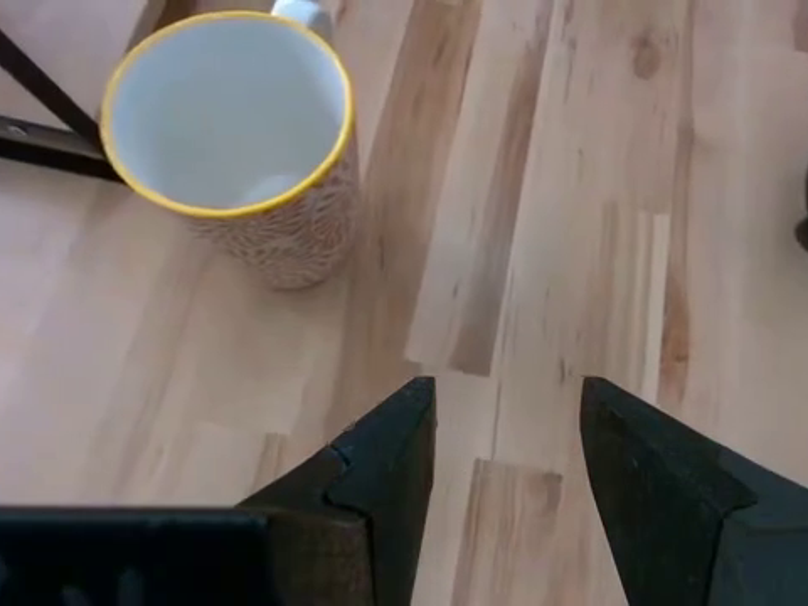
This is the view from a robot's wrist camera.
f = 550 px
the yellow-rimmed mug at pixel column 229, row 135 sideways distance from gripper - 12 centimeters left
remaining fingertip advance to the yellow-rimmed mug at pixel column 229, row 135 - 16 centimeters
